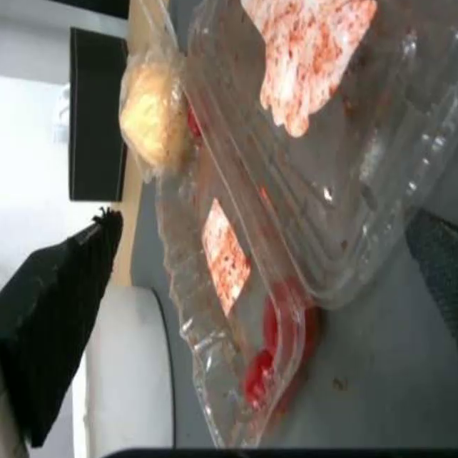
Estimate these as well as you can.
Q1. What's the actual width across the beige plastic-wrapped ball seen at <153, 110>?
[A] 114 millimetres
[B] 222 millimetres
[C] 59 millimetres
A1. C

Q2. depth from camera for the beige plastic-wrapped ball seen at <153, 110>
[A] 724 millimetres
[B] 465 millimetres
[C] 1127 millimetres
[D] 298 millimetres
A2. D

